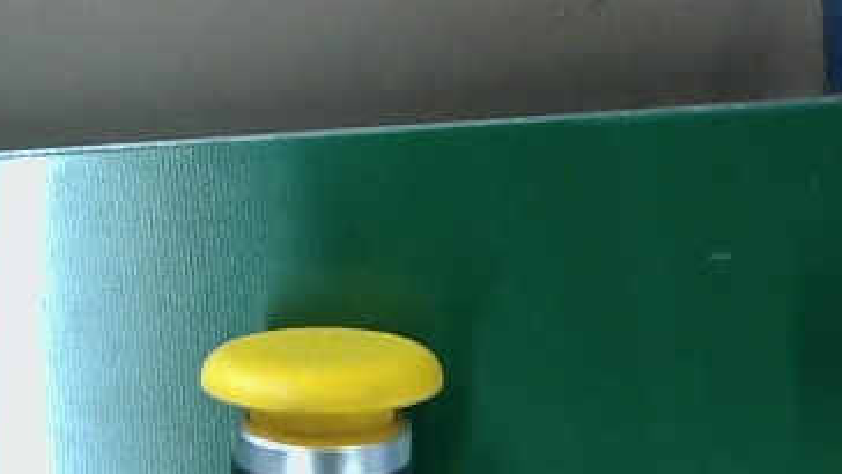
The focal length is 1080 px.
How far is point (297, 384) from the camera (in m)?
0.178
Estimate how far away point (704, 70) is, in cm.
25.3
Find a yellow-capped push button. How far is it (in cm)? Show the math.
Pixel: (313, 384)
Endpoints: (204, 386), (440, 386)
Apparent size = 440 - 204 = 236 px
Real size: about 4.1 cm
Depth = focal length * real size / apparent size = 1080 * 4.1 / 236 = 18.8 cm
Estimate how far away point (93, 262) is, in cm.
20.4
